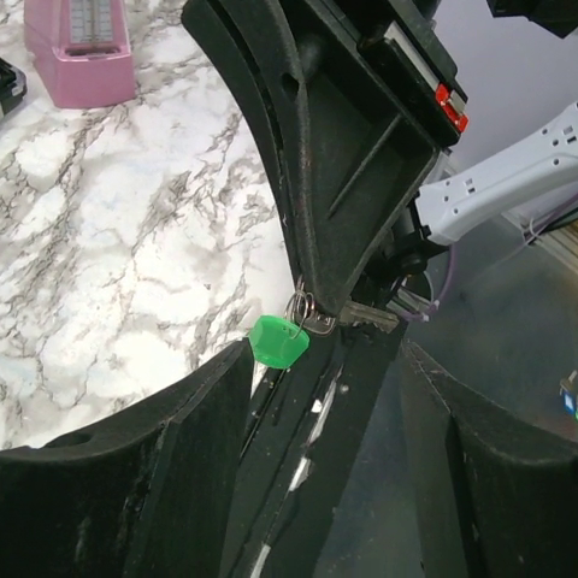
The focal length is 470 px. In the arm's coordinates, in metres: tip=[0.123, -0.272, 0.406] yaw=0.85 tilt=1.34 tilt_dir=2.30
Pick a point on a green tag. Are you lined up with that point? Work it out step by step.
Green tag: at (278, 340)
Where the gripper would land if lowered straight down: (159, 463)
Error right in the picture: about -0.005 m, ignoring height (the point only appears right of the landing spot because of the viewpoint)
Error up in the picture: about 0.013 m
Picture right, in the arm's axes = (cos(yaw), sin(yaw)) = (cos(0.85), sin(0.85)) = (0.660, 0.751)
Picture up, in the arm's axes = (-sin(yaw), cos(yaw)) = (-0.751, 0.660)
Move = error right * picture right + error up * picture up = -0.005 * (0.660, 0.751) + 0.013 * (-0.751, 0.660) = (-0.013, 0.005) m
Goal = tip + move = (0.123, -0.272) + (-0.013, 0.005) = (0.110, -0.267) m
Length of the move = sqrt((-0.013)^2 + 0.005^2) = 0.014 m
Lined up (within 0.02 m)? 0.014 < 0.02, so yes
